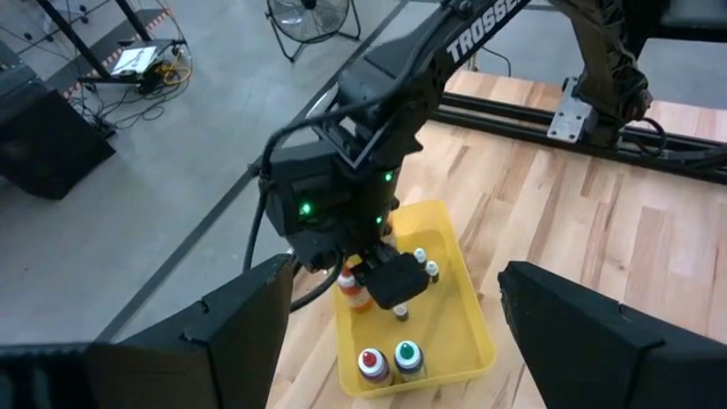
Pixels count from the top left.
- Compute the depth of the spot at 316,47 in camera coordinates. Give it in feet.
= 9.1
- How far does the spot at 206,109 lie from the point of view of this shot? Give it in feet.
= 8.4
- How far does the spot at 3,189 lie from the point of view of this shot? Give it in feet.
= 8.0
